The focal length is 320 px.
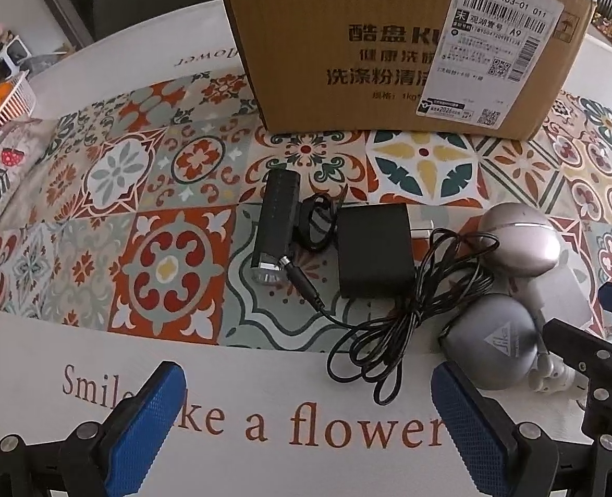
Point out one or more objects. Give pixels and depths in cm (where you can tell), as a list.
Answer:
- black flashlight (274,227): 18.4 cm
- tangled cable (394,333)
- cardboard box (394,42): 16.3 cm
- black adapter (375,250): 17.0 cm

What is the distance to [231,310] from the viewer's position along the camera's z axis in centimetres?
19.5

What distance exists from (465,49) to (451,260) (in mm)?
136

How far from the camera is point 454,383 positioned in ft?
0.300

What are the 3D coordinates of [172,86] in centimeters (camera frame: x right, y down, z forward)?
(-15.5, -19.4, 31.9)

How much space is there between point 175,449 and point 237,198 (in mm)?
178

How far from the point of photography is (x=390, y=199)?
0.706ft

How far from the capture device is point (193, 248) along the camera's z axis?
21.7 centimetres

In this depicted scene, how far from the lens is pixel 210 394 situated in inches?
6.83

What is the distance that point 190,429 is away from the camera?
6.50 inches

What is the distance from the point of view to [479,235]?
175 mm

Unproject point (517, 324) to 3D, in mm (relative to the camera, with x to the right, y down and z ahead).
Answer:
(115, 39, 143)

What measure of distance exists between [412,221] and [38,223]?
36.9 centimetres

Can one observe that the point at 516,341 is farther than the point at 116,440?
Yes

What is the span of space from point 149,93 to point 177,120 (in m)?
0.093

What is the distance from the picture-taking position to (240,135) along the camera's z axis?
260 mm

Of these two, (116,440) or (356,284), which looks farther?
(356,284)

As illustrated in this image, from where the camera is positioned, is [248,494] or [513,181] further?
[513,181]
